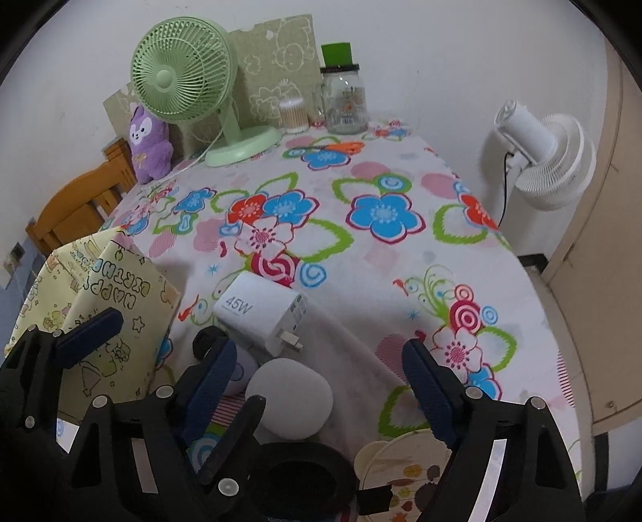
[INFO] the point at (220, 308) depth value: 7 inches
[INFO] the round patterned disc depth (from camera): 4 inches
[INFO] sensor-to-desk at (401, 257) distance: 8 inches
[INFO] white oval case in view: 1
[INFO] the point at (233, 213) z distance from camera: 12 inches
